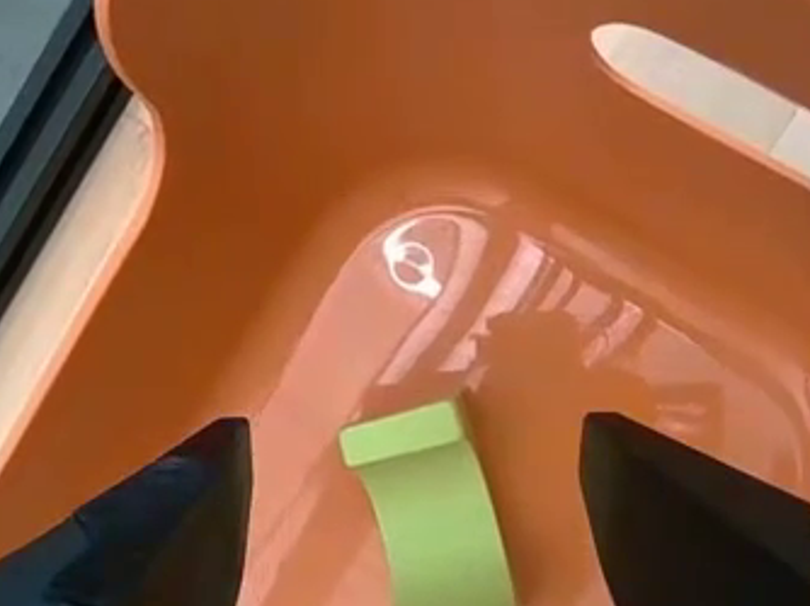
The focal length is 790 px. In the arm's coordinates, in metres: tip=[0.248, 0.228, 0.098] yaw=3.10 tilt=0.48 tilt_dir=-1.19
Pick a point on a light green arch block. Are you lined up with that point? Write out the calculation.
Light green arch block: at (432, 536)
Spot straight below the gripper: (455, 435)
Error right in the image ≈ -0.007 m
Error up in the image ≈ -0.025 m
Image right, in the arm's axes = (cos(yaw), sin(yaw)) = (cos(3.10), sin(3.10)) = (-0.999, 0.042)
Image up, in the arm's axes = (-sin(yaw), cos(yaw)) = (-0.042, -0.999)
Move = error right × image right + error up × image up = -0.007 × (-0.999, 0.042) + (-0.025) × (-0.042, -0.999) = (0.008, 0.025) m
Goal = tip + move = (0.248, 0.228) + (0.008, 0.025) = (0.256, 0.253) m
Distance to move = √(0.008² + 0.025²) = 0.026 m
Lined up (within 0.02 m)? 0.026 ≥ 0.02, so no
